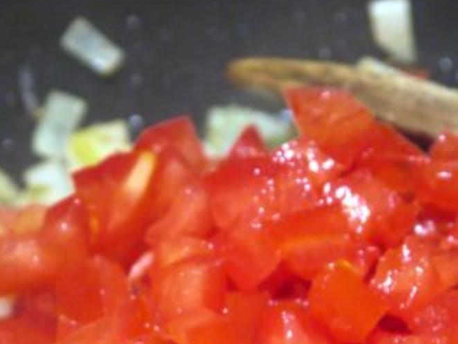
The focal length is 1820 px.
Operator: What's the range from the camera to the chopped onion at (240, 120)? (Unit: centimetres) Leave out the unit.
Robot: 32.7
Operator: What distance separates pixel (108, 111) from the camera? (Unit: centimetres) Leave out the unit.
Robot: 33.0
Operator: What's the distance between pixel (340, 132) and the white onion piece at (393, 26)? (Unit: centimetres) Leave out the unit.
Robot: 5.3
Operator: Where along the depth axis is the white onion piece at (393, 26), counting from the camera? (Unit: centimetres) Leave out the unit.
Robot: 32.2
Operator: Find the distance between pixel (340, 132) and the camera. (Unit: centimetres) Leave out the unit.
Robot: 27.7
